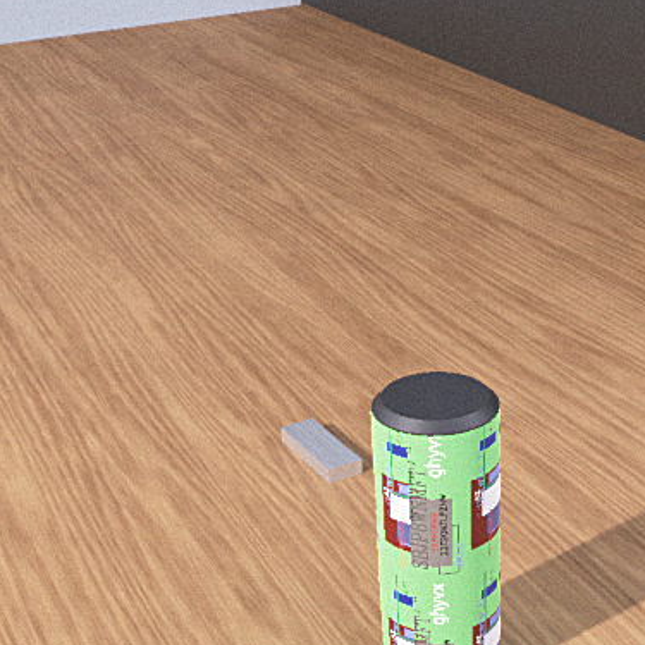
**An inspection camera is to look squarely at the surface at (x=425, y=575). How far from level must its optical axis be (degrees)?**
0

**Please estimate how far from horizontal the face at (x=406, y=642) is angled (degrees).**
90

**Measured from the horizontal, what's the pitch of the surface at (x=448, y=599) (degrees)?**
90

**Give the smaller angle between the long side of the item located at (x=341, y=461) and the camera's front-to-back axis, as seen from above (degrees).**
26

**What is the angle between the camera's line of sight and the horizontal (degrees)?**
23

